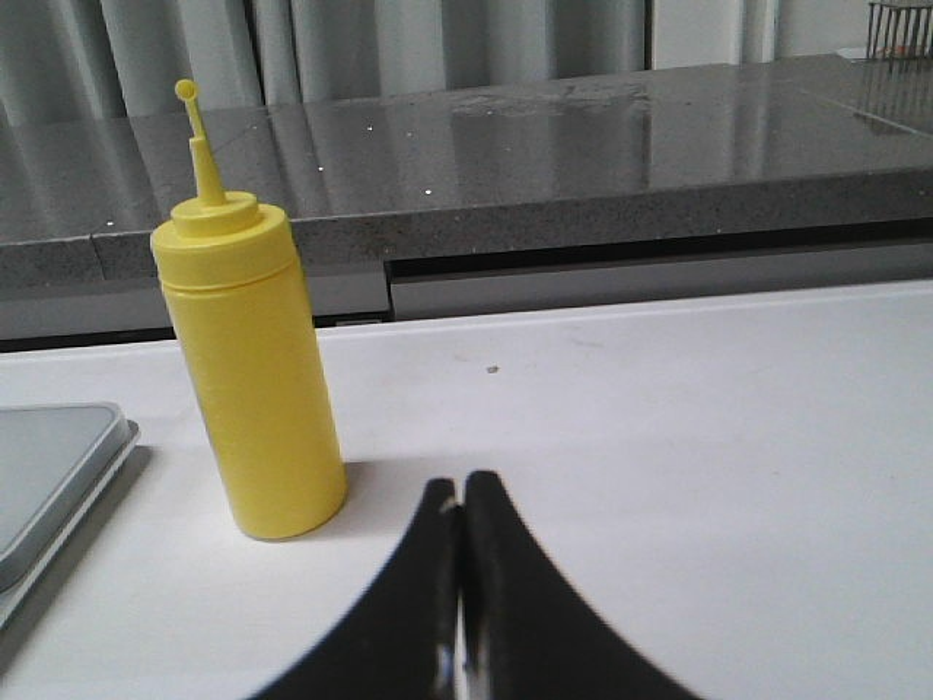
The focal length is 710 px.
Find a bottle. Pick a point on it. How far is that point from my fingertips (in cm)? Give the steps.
Where the fingertips would meet: pixel (476, 527), depth ≈ 11.7 cm
Bottle: pixel (228, 263), depth ≈ 30.3 cm
Forward = object depth − fingertip depth = 30.3 − 11.7 = 18.6 cm
Right of the fingertips ≈ -10.4 cm
Down from the fingertips ≈ -6.2 cm
Straight-line distance = √(forward² + right² + down²) = √(18.6² + (-10.4)² + (-6.2)²) = 22.2 cm
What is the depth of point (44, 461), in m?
0.39
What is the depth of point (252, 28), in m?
1.04
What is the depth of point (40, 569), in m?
0.34
